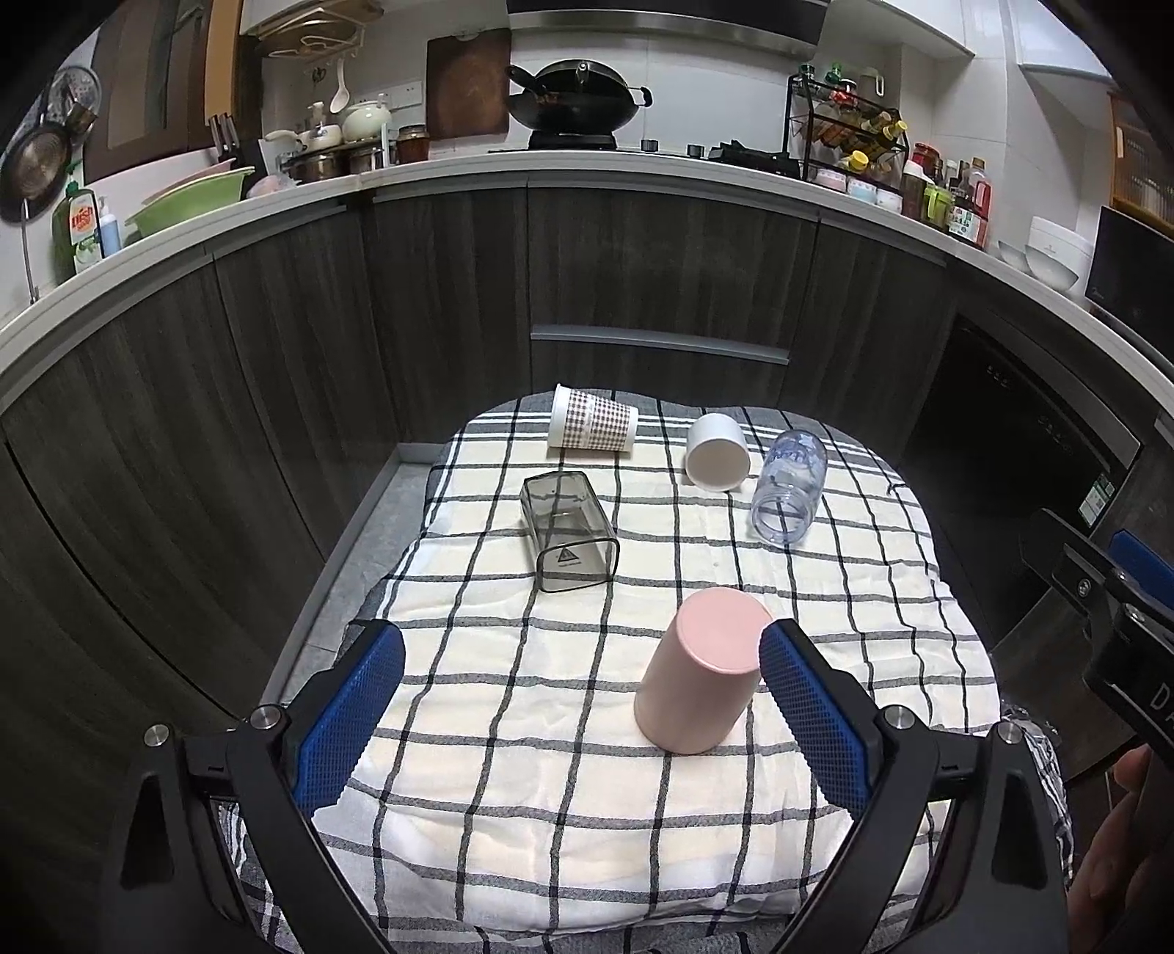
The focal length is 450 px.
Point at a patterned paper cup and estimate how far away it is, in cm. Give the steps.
Pixel: (585, 422)
Edge pixels: (551, 415), (635, 431)
Apparent span = √((635 - 551)² + (431 - 415)²) = 86 px
Physical span ≈ 9.3 cm
Depth = focal length · physical span / apparent span = 450 · 9.3 / 86 = 48.7 cm
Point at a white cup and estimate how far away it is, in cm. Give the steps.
Pixel: (715, 452)
Edge pixels: (717, 413), (717, 491)
Apparent span = 491 - 413 = 78 px
Physical span ≈ 8.3 cm
Depth = focal length · physical span / apparent span = 450 · 8.3 / 78 = 47.9 cm
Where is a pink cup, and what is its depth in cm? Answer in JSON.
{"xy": [698, 684], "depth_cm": 21.6}
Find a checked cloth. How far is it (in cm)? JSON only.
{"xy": [507, 806], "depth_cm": 23.5}
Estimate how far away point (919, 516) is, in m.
0.447
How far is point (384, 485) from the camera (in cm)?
113.3
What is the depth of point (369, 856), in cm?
19.1
